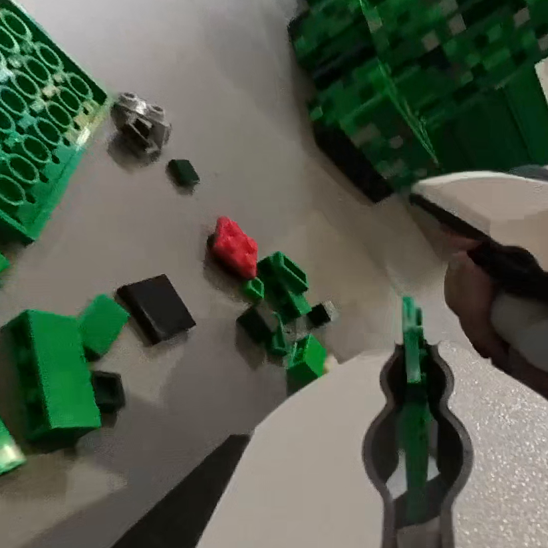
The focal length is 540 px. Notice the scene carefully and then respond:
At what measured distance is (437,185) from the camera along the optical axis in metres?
0.132

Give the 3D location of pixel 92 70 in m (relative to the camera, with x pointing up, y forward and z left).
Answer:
(0.055, 0.189, 0.047)

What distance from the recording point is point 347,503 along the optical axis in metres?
0.076

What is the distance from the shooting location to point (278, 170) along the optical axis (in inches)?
10.46

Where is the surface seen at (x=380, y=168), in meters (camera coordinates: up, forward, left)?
(0.061, 0.340, -0.068)

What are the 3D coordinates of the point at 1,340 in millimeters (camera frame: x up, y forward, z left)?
(-15, 119, 50)

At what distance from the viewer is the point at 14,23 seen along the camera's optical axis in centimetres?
16.5

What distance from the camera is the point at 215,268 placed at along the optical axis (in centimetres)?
18.7

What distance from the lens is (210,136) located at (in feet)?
0.749

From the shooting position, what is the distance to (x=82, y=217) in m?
0.154

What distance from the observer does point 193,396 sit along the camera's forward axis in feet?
0.489

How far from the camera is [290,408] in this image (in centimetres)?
10.2
